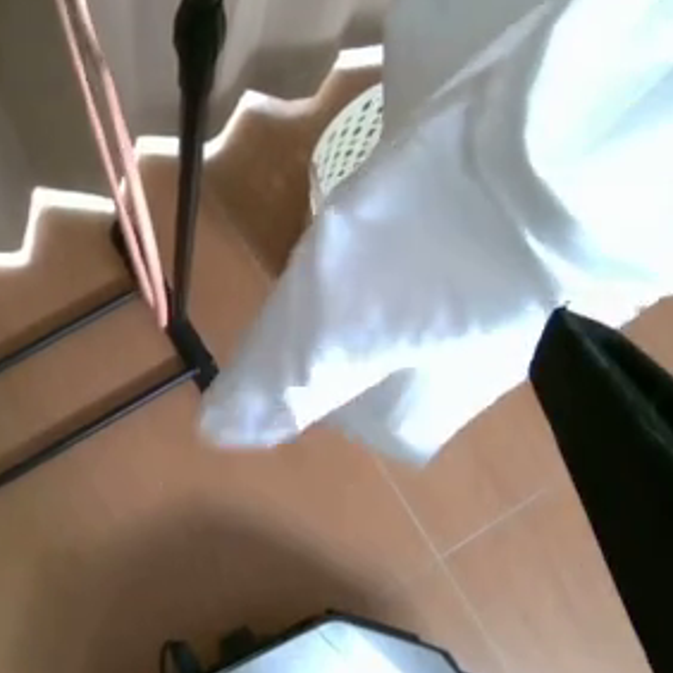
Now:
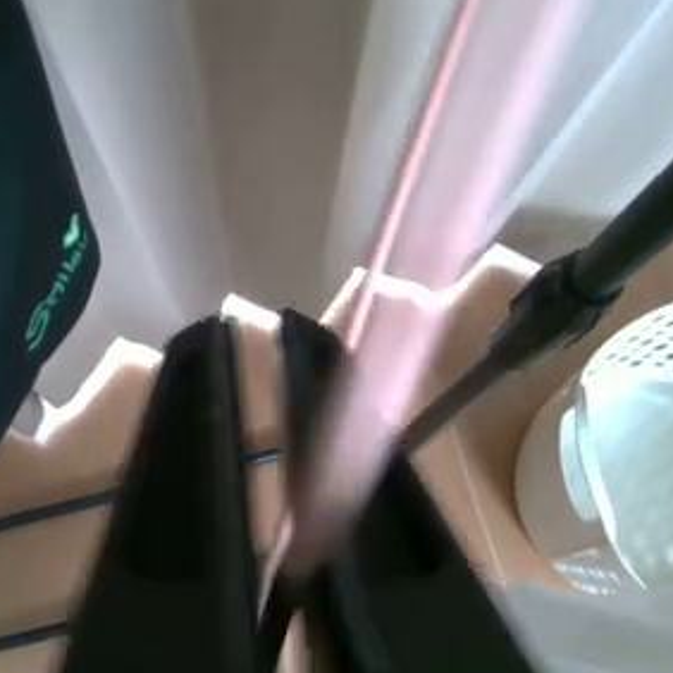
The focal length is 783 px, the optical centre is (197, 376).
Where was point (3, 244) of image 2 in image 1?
out of view
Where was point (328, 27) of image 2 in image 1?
out of view
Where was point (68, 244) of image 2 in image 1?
out of view
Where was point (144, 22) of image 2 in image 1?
out of view
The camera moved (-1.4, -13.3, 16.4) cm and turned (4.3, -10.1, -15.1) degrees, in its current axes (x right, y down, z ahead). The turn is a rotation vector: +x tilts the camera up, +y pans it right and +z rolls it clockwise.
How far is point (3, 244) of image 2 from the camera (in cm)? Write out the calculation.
In image 1: out of view, so can't triangulate
Depth by eye: about 39.4 cm
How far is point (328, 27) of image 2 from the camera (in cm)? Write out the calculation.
In image 1: out of view, so can't triangulate
Depth by eye: about 53.9 cm
